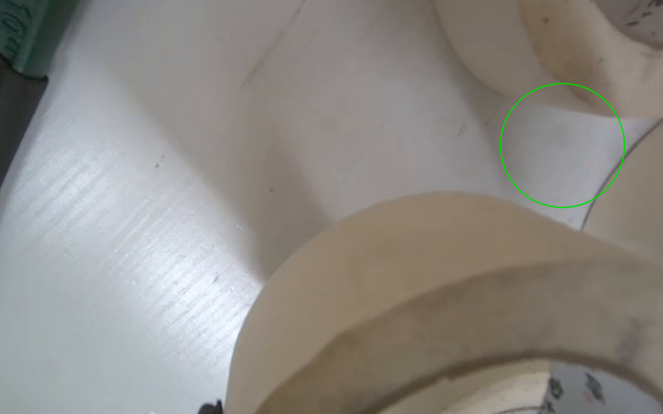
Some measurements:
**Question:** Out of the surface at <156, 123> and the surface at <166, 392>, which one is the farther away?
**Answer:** Farther: the surface at <166, 392>

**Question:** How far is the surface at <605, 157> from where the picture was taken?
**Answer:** 17.6 cm.

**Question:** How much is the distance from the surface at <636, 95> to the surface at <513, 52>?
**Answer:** The distance is about 3.8 cm.

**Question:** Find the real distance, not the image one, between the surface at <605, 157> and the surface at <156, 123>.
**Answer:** Close to 17.9 cm.

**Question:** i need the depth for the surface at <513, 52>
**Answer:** Somewhere near 11.7 cm.

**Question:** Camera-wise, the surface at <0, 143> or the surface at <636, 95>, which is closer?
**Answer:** The surface at <0, 143>.

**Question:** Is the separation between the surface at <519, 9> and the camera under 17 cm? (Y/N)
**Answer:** Y

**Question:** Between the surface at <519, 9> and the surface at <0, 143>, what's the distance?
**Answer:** Estimated: 14.7 cm.

